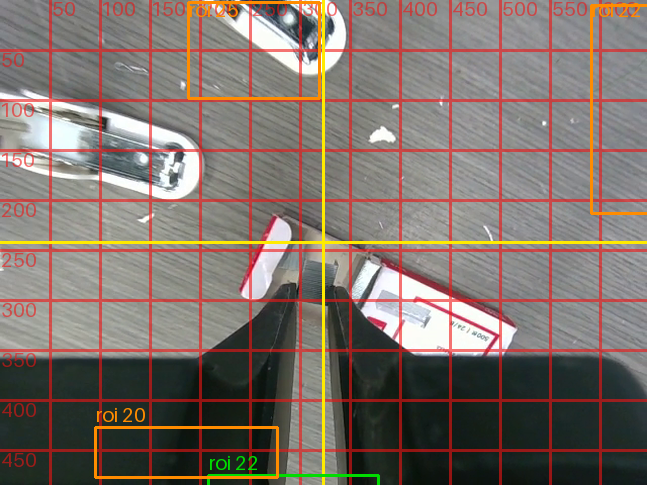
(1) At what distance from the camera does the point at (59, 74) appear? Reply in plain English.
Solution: Roughly 15.6 cm from the viewpoint.
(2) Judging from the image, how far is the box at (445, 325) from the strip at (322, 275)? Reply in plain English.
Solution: Estimated: 6.8 cm.
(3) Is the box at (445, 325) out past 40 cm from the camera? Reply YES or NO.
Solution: NO
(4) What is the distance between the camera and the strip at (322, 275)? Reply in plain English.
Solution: Approximately 14.3 cm.
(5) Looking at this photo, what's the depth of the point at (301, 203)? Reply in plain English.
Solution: The point at (301, 203) sits about 17.1 cm away.
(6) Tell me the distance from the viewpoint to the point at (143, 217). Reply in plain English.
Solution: 17.2 cm from the camera.
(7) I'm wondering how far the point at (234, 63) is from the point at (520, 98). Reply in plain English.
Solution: Approximately 11.7 cm.
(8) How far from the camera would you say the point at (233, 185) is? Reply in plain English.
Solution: That's 16.9 cm.
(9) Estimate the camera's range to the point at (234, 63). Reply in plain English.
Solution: Close to 15.6 cm.
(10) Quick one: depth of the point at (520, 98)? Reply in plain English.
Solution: Estimated at 16.1 cm.
